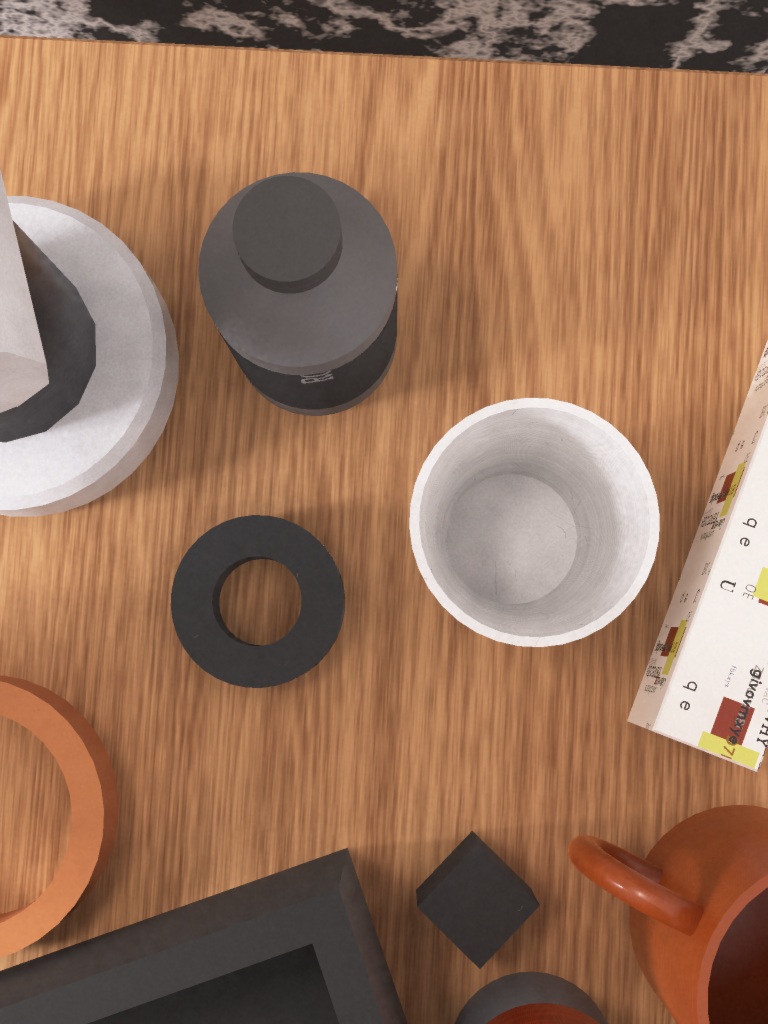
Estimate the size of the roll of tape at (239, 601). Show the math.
True size ~ 6.2 cm
Edge pixels: (171, 601), (344, 601)
Size in the image = 344 - 171 = 173 px
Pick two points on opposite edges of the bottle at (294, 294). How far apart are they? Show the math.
True size ~ 5.9 cm
Edge pixels: (202, 294), (396, 294)
Size in the image = 396 - 202 = 194 px
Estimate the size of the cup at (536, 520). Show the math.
True size ~ 7.7 cm
Edge pixels: (423, 577), (645, 466)
Size in the image = sqrt((645 - 423)**2 + (577 - 466)**2) = 248 px
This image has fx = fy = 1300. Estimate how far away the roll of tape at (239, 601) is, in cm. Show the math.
Distance from the camera = focal length * true size / size in the image = 1300 * 6.2 / 173 = 46.6 cm
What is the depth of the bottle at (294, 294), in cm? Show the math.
Distance from the camera = focal length * true size / size in the image = 1300 * 5.9 / 194 = 39.5 cm
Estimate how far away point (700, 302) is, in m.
0.492
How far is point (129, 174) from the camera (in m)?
0.498
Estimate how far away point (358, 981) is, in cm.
39.8
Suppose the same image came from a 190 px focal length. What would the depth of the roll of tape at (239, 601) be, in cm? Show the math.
Distance from the camera = focal length * true size / size in the image = 190 * 6.2 / 173 = 6.8 cm
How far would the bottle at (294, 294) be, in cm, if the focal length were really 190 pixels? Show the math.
Distance from the camera = focal length * true size / size in the image = 190 * 5.9 / 194 = 5.8 cm
